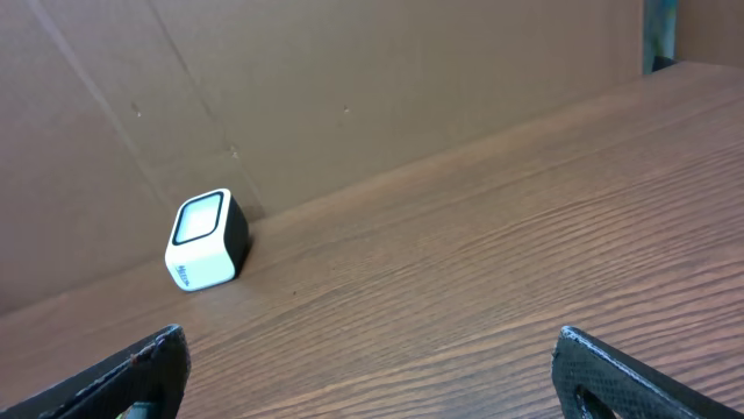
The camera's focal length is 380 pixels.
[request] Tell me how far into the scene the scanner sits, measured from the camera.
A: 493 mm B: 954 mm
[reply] A
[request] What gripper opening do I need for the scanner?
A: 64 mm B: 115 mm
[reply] B
